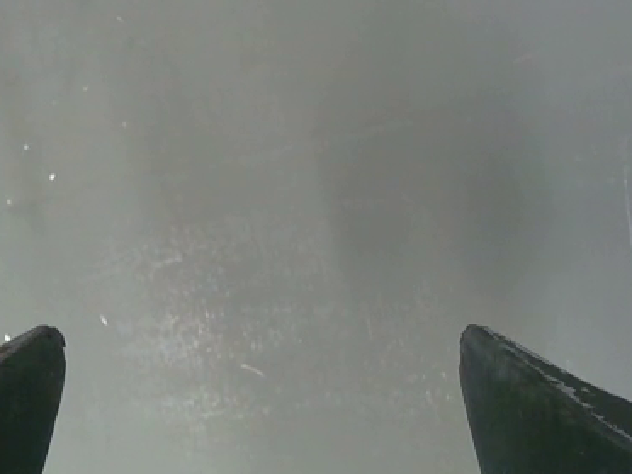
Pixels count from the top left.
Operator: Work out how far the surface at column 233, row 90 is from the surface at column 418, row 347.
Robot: 12.7 centimetres or so.
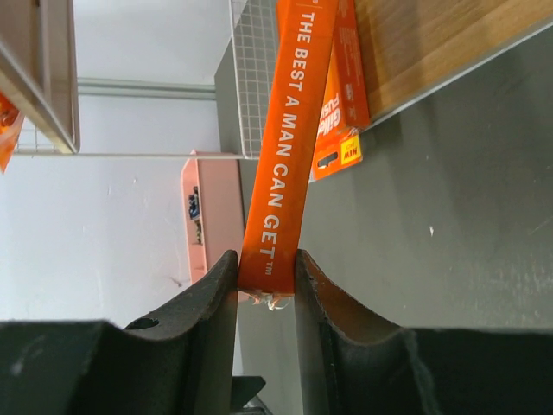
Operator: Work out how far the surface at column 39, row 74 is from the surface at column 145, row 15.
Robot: 45.9 centimetres or so.
